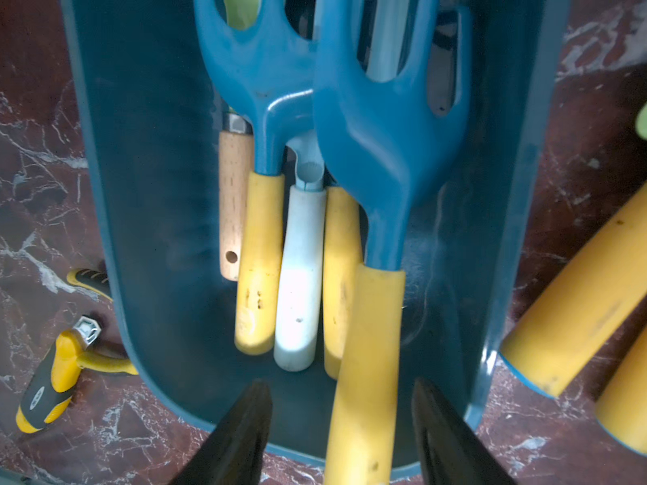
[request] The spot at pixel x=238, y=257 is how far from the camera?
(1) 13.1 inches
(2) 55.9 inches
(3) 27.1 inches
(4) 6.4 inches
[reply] 4
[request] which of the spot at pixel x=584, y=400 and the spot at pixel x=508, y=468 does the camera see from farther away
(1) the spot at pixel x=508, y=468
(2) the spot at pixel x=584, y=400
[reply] 1
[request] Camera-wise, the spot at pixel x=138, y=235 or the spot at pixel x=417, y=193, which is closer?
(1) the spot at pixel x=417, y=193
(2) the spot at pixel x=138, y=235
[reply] 1
